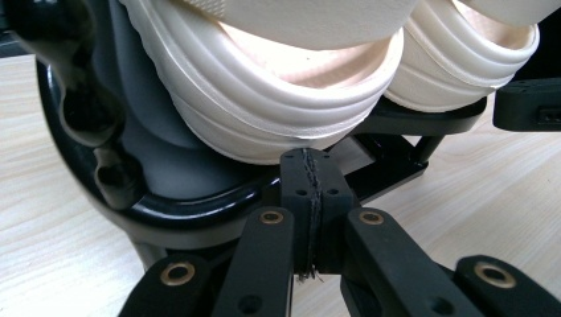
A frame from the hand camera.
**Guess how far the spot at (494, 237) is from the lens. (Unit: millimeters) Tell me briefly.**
The distance from the camera to the spot at (494, 237) is 254 mm.

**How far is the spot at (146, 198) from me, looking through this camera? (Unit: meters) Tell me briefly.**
Seen from the camera, the spot at (146, 198) lies at a depth of 0.113 m.

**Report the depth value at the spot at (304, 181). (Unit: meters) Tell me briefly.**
The spot at (304, 181) is at a depth of 0.086 m.

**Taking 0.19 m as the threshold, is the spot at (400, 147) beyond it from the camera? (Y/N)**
Y

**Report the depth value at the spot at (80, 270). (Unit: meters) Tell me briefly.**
Seen from the camera, the spot at (80, 270) lies at a depth of 0.193 m.

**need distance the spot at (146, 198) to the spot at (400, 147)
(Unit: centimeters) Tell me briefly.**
The distance of the spot at (146, 198) from the spot at (400, 147) is about 25.4 cm.

